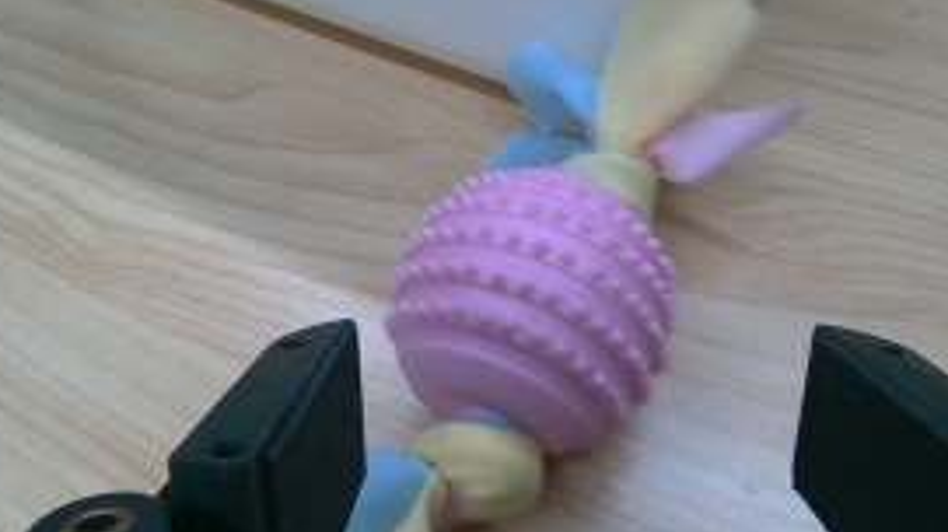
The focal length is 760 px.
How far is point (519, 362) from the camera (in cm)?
13.4
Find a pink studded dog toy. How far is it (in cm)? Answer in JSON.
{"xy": [533, 281], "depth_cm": 12.9}
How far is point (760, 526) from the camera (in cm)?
16.3
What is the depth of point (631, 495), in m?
0.167
